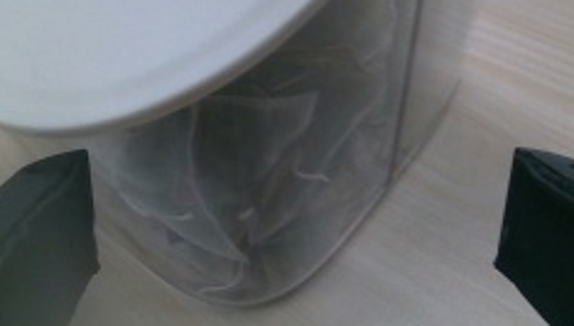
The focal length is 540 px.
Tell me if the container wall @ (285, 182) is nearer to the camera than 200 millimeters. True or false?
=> true
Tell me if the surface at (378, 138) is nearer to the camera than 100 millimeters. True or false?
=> false
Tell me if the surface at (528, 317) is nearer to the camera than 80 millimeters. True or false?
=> false
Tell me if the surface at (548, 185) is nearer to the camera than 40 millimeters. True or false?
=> false
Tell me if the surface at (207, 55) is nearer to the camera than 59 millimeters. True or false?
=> false
